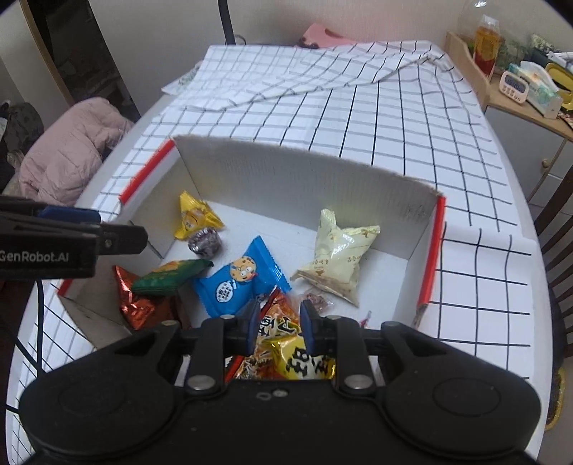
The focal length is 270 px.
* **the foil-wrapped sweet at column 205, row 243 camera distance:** 0.28 meters
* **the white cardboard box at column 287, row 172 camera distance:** 0.25 meters
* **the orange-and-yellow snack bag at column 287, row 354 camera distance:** 0.18 meters
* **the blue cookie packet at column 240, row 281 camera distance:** 0.24 meters
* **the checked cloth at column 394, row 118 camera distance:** 0.40 meters
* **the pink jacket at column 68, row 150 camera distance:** 0.69 meters
